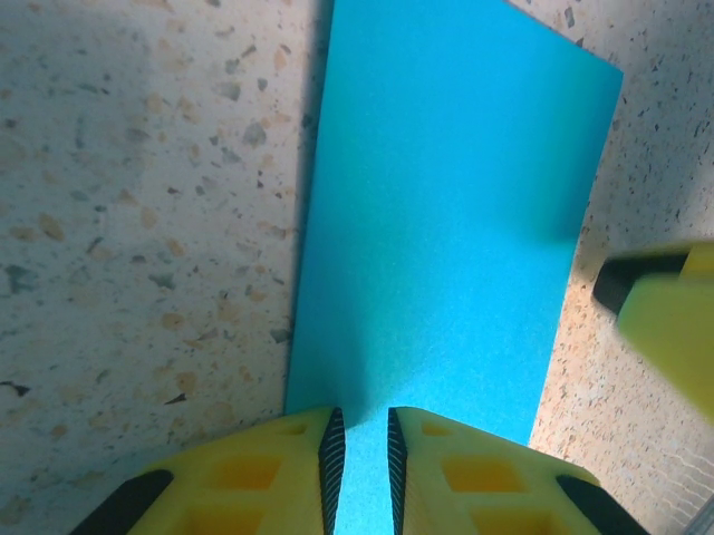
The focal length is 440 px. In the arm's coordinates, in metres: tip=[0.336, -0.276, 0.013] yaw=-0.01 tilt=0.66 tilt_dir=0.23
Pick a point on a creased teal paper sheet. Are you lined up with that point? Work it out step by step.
Creased teal paper sheet: pixel (464, 122)
Where the gripper would land if it went straight down: (352, 417)
Offset right in the image ≈ 0.027 m
Offset up in the image ≈ 0.062 m
Image right, in the arm's axes = (cos(yaw), sin(yaw)) = (cos(-0.01), sin(-0.01)) = (1.000, -0.010)
Image up, in the arm's axes = (-sin(yaw), cos(yaw)) = (0.010, 1.000)
Move = offset right · image right + offset up · image up = 0.027 · (1.000, -0.010) + 0.062 · (0.010, 1.000) = (0.028, 0.062) m
New position = tip + move = (0.336, -0.276) + (0.028, 0.062) = (0.364, -0.214) m
Length of the move = √(0.028² + 0.062²) = 0.068 m
Lined up (within 0.02 m)? 0.068 ≥ 0.02, so no
